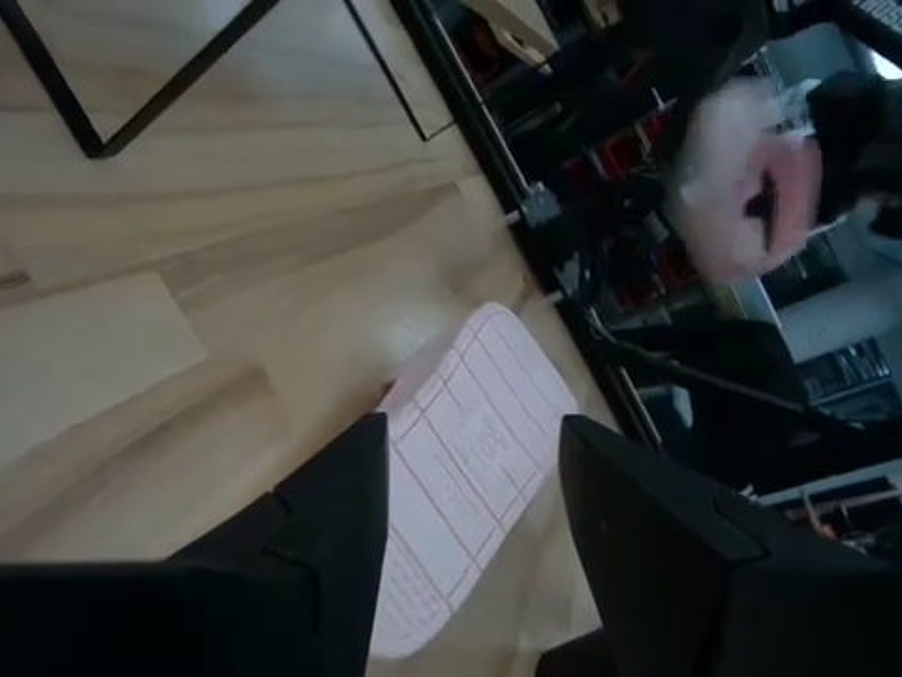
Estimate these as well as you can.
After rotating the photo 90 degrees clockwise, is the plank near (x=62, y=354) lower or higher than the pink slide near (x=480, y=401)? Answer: higher
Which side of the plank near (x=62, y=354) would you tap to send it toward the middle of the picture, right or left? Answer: left
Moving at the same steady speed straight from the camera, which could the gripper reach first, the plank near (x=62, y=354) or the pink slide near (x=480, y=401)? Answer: the plank
